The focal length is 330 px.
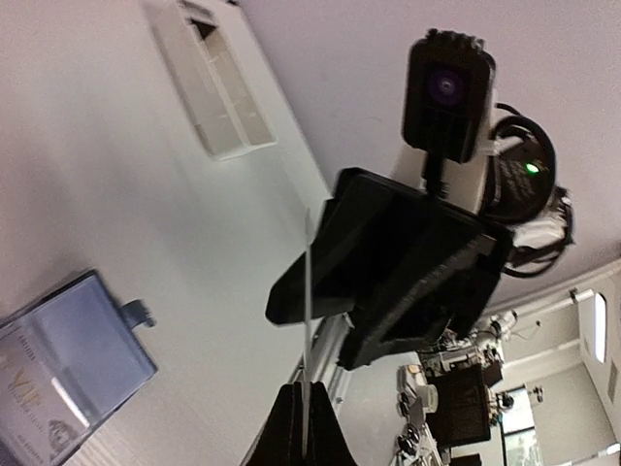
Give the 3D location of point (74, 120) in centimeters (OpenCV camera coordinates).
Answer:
(-22.2, -10.4, 25.9)

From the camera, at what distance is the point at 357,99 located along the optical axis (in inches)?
29.72

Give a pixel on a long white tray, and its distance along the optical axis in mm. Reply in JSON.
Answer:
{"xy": [238, 141], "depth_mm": 414}

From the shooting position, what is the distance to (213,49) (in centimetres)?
46.9

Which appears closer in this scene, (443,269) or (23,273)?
(443,269)

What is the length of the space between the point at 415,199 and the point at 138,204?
269 millimetres

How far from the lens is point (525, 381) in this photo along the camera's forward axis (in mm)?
4598

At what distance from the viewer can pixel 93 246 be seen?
249mm

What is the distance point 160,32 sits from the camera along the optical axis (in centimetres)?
40.3

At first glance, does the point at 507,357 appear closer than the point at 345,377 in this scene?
No

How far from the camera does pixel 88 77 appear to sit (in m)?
0.284

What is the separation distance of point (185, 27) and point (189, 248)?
302mm

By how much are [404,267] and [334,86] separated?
0.736 metres

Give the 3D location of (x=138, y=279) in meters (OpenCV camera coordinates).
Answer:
(-0.152, 0.048, 0.280)

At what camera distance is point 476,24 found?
0.593 m

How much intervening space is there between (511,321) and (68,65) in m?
2.409

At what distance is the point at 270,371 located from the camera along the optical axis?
1.299ft

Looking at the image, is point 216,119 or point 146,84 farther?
point 216,119
